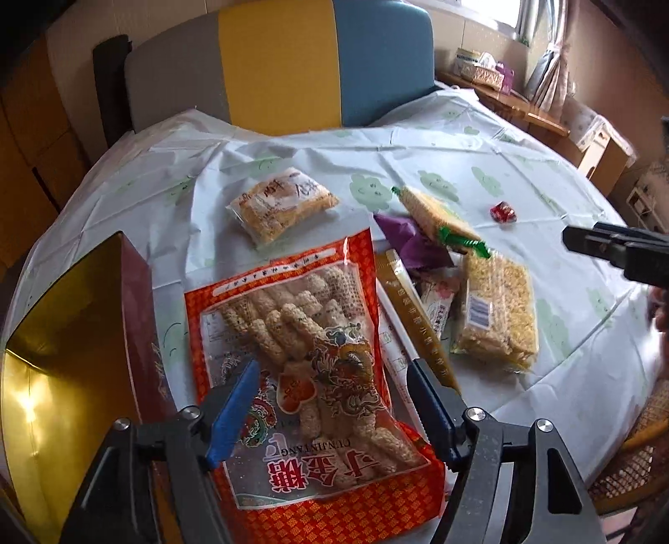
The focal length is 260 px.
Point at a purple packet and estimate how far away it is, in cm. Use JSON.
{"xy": [414, 248], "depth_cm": 18.5}
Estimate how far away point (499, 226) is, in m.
0.244
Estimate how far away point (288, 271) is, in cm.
15.9
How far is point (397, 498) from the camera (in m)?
0.101
